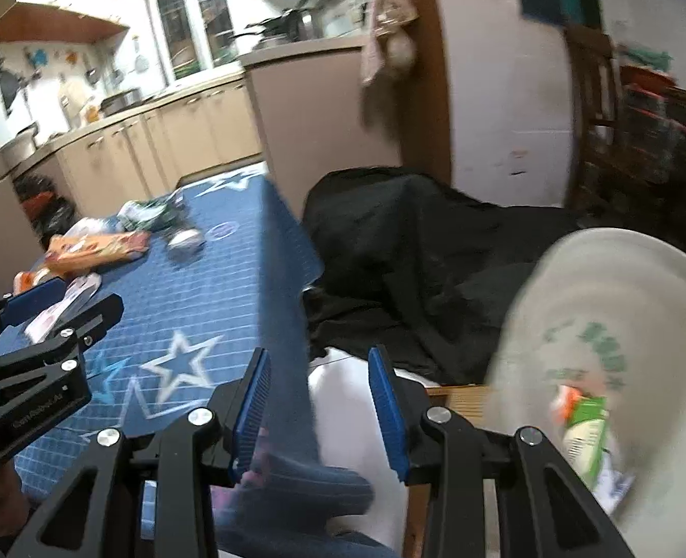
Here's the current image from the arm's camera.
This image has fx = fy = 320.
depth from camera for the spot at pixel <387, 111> 105.6 centimetres
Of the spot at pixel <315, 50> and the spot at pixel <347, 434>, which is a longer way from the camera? the spot at pixel <315, 50>
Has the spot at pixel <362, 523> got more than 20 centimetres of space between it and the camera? yes
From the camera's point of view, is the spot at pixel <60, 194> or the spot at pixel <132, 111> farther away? the spot at pixel <132, 111>
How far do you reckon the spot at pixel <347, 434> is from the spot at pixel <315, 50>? 113.9 centimetres
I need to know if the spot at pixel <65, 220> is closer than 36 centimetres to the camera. no
